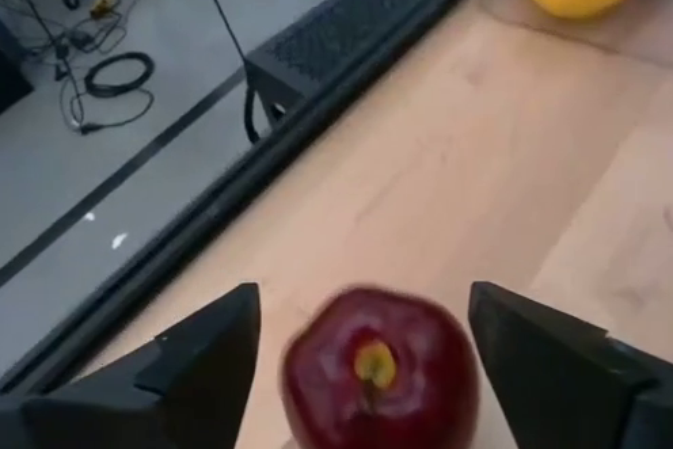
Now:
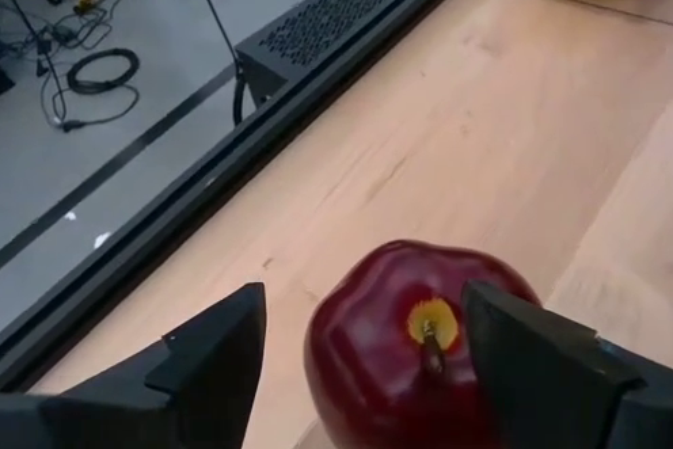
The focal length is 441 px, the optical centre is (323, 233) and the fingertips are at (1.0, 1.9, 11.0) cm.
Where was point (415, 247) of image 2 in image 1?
[374, 289]
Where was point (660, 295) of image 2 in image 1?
[606, 313]
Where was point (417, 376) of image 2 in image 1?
[360, 405]
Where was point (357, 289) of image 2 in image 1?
[322, 327]
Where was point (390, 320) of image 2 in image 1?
[344, 357]
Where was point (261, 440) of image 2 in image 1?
[252, 442]
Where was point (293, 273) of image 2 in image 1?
[287, 292]
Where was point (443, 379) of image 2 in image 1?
[379, 408]
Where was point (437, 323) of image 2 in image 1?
[377, 364]
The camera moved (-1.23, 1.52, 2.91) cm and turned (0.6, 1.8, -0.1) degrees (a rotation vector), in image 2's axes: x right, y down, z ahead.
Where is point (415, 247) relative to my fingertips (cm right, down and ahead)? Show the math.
In image 1: (374, 289)
Lens distortion: small
With the camera's turn undone = (374, 289) rotated by (-0.6, -1.8, 0.1) degrees = (360, 294)
Shift in x = 360 - 415 = -55 px
Pixels from centre = 360 - 323 = 37 px
Depth = (focal length * move right - pixels from centre * move ahead) / shift = (441 * (-1.23) - 37 * 2.91) / (-55) = (-542.43 - 107.67) / (-55) = -650.1 / (-55) = 11.8 cm
Right of the camera = (x - centre x) * depth / focal length = (415 - 323) * 11.8 / 441 = 2.5 cm
Down from the camera = (y - centre y) * depth / focal length = (247 - 233) * 11.8 / 441 = 0.4 cm
Offset = (right, down, depth) - fingertips = (2.5, 0.4, 11.8) - (1.0, 1.9, 11.0) = (1.5, -1.5, 0.8) cm
Is that point where the fingertips would close? maybe
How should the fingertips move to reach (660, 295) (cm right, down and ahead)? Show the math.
In image 1: (606, 313)
Lens distortion: small
With the camera's turn undone = (606, 313) rotated by (-0.6, -1.8, 0.1) degrees = (587, 317)
Shift in x = 587 - 660 = -73 px
Pixels from centre = 587 - 323 = 264 px
Depth = (focal length * move right - pixels from centre * move ahead) / shift = (441 * (-1.23) - 264 * 2.91) / (-73) = (-542.43 - 768.24) / (-73) = -1310.67 / (-73) = 18.0 cm
Right of the camera ≈ 14.0 cm
Down from the camera ≈ 2.5 cm
Offset = (right, down, depth) - fingertips = (14.0, 2.5, 18.0) - (1.0, 1.9, 11.0) = (13.0, 0.6, 7.0) cm
Is that point where the fingertips would close? no
